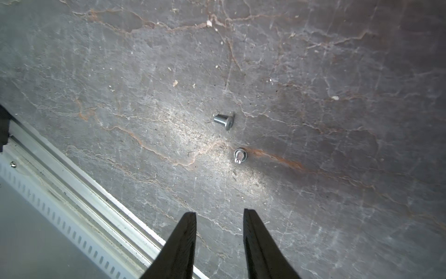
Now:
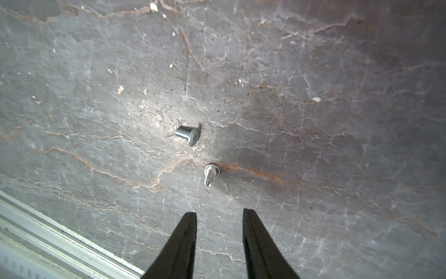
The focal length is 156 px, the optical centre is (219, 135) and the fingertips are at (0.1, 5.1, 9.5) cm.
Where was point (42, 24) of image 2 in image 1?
[127, 34]
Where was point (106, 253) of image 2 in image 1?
[139, 223]
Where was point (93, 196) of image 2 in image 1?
[138, 170]
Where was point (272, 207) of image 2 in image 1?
[291, 193]
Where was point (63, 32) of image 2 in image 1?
[141, 40]
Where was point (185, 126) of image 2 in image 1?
[222, 114]
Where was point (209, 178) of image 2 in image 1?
[237, 161]
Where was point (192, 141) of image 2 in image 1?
[227, 127]
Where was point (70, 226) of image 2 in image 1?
[115, 195]
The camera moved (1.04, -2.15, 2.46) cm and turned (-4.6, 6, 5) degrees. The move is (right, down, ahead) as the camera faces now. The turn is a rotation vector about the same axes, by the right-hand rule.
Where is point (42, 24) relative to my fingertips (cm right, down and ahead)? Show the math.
Same point in image 1: (127, 34)
Lens distortion: small
Corrected for the turn = (127, 34) rotated by (4.6, -6, -5) degrees = (86, 17)
Shift in x = 86 - 42 = 44 px
Pixels from centre = 86 - 219 = -133 px
Depth = (focal length * move right - pixels from centre * move ahead) / shift = (156 * 1.04 - (-133) * 2.46) / 44 = (162.24 - (-327.18)) / 44 = 489.42 / 44 = 11.1 cm
Right of the camera ≈ -12.7 cm
Down from the camera ≈ -7.3 cm
Offset = (right, down, depth) - fingertips = (-12.7, -7.3, 11.1) - (0.1, 5.1, 9.5) = (-12.8, -12.4, 1.6) cm
Between the fingers? no
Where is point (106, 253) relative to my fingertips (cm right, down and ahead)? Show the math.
Same point in image 1: (139, 223)
Lens distortion: small
Corrected for the turn = (139, 223) rotated by (4.6, -6, -5) degrees = (129, 219)
Shift in y = 219 - 253 = -34 px
Pixels from centre = 219 - 135 = 84 px
Depth = (focal length * move down - pixels from centre * move ahead) / shift = (156 * (-2.15) - 84 * 2.46) / (-34) = (-335.4 - 206.64) / (-34) = -542.04 / (-34) = 15.9 cm
Right of the camera ≈ -11.6 cm
Down from the camera ≈ 11.3 cm
Offset = (right, down, depth) - fingertips = (-11.6, 11.3, 15.9) - (0.1, 5.1, 9.5) = (-11.7, 6.2, 6.4) cm
Between the fingers? no
